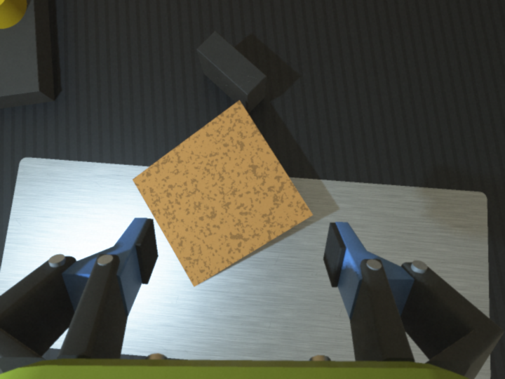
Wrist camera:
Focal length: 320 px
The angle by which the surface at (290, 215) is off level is 16 deg.
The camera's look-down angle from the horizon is 82 deg.
